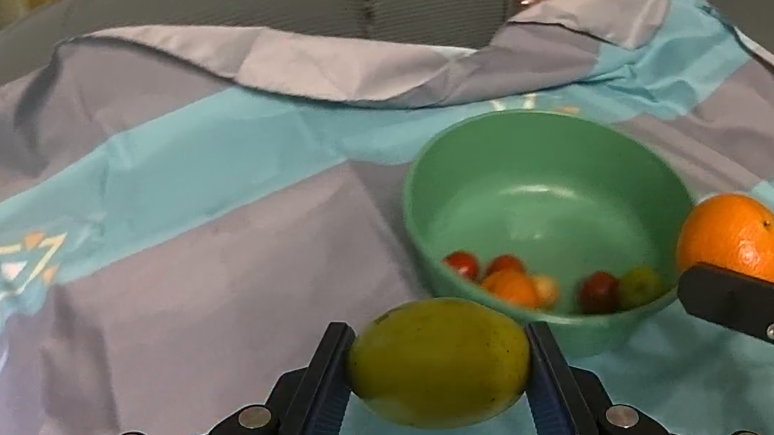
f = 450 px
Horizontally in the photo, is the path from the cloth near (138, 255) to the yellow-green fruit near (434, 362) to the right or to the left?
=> Right.
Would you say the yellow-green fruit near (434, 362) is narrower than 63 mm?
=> Yes.
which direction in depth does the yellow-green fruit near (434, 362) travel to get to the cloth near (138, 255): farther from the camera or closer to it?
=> Farther.
